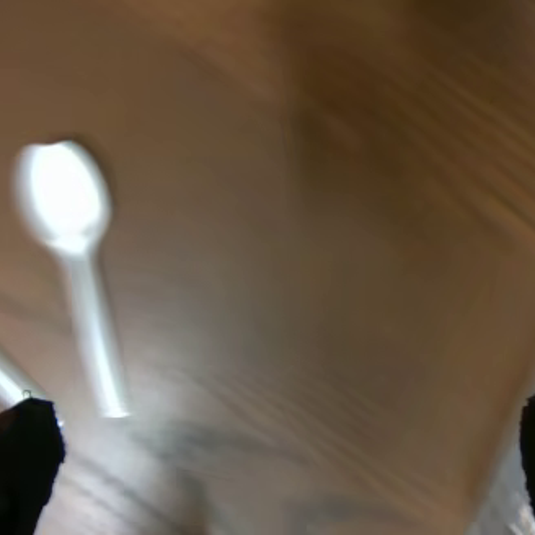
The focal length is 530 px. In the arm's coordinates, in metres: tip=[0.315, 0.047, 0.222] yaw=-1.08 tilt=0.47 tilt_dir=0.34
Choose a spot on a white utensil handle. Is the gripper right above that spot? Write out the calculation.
White utensil handle: at (93, 325)
Where the gripper would land: (254, 300)
Gap right in the picture: about -0.099 m
Gap up in the picture: about -0.016 m
Picture right, in the arm's axes = (cos(yaw), sin(yaw)) = (cos(-1.08), sin(-1.08)) = (0.471, -0.882)
Picture up, in the arm's axes = (-sin(yaw), cos(yaw)) = (0.882, 0.471)
Move = gap right * picture right + gap up * picture up = -0.099 * (0.471, -0.882) + (-0.016) * (0.882, 0.471) = (-0.061, 0.080) m
New position = tip + move = (0.315, 0.047) + (-0.061, 0.080) = (0.254, 0.127) m
Distance to move = sqrt((-0.061)^2 + 0.080^2) = 0.101 m
Lined up (within 0.02 m)? 0.101 >= 0.02, so no
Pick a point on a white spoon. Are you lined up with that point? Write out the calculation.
White spoon: at (61, 186)
Where the gripper would land: (254, 300)
Gap right in the picture: about -0.118 m
Gap up in the picture: about 0.069 m
Picture right, in the arm's axes = (cos(yaw), sin(yaw)) = (cos(-1.08), sin(-1.08)) = (0.471, -0.882)
Picture up, in the arm's axes = (-sin(yaw), cos(yaw)) = (0.882, 0.471)
Move = gap right * picture right + gap up * picture up = -0.118 * (0.471, -0.882) + 0.069 * (0.882, 0.471) = (0.005, 0.137) m
New position = tip + move = (0.315, 0.047) + (0.005, 0.137) = (0.320, 0.184) m
Distance to move = sqrt(0.005^2 + 0.137^2) = 0.137 m
Lined up (within 0.02 m)? 0.137 >= 0.02, so no
